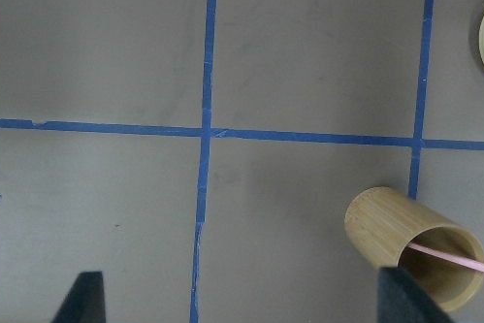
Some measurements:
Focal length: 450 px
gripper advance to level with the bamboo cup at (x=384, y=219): 267 millimeters
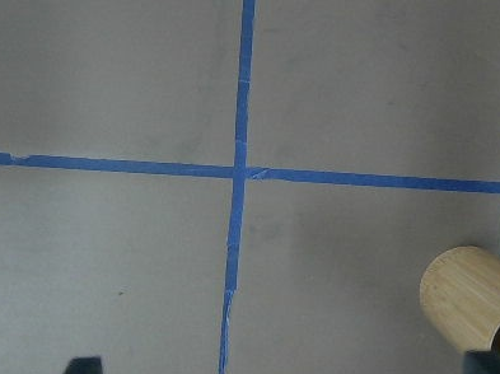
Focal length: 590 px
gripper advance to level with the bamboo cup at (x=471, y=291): 267 millimeters
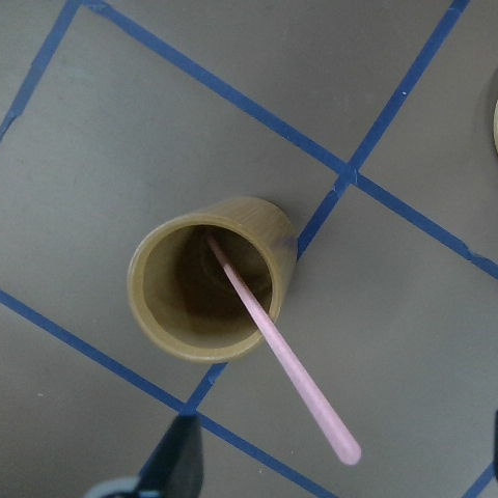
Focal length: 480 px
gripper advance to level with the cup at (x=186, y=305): 150 millimeters
